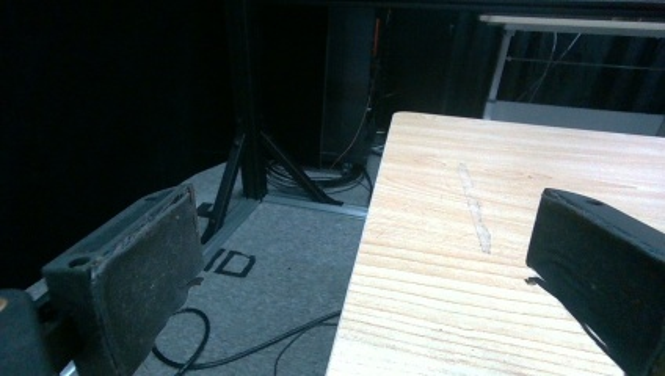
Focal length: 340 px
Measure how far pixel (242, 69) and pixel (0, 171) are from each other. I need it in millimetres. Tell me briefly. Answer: Roughly 590 millimetres in a straight line.
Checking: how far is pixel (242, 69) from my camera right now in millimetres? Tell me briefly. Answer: 969 millimetres or so.
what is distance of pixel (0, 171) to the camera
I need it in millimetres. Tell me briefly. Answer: 698 millimetres from the camera.
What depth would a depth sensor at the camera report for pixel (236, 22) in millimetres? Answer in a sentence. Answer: Pixel (236, 22) sits about 926 millimetres away.
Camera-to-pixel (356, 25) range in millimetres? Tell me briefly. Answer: 1198 millimetres.
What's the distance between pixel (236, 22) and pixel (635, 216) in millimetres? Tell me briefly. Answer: Around 955 millimetres.
